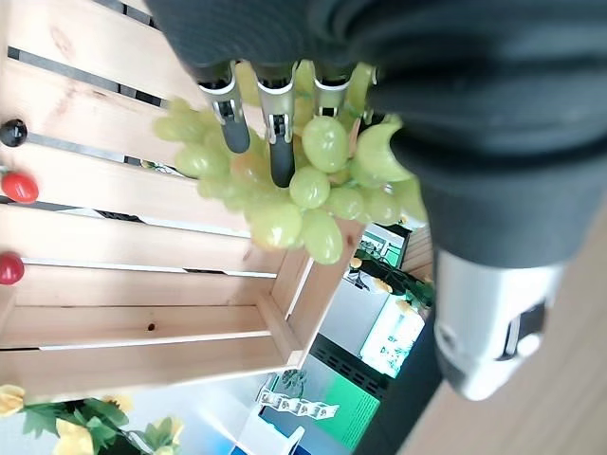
<question>In three-dimensional space, how far apart are the spot at pixel x=475, y=406 and the spot at pixel x=591, y=391?</question>
<answer>About 0.045 m</answer>
<question>Tell me the distance from the viewpoint to the spot at pixel x=485, y=172.</question>
<answer>About 0.057 m</answer>
<question>The spot at pixel x=591, y=391 is how far from the camera?</question>
<answer>About 0.120 m</answer>
<question>the camera and the spot at pixel x=74, y=110 less than 0.48 m apart? Reply YES or NO.</question>
<answer>YES</answer>
